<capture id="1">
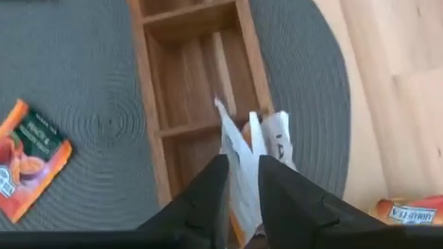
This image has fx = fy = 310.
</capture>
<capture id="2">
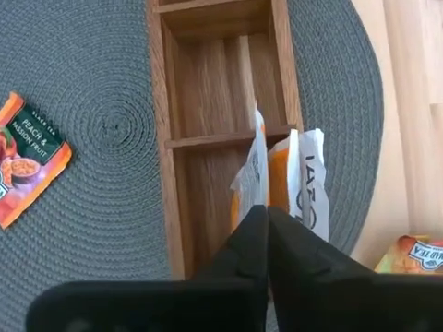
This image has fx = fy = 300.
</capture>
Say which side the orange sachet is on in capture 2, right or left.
left
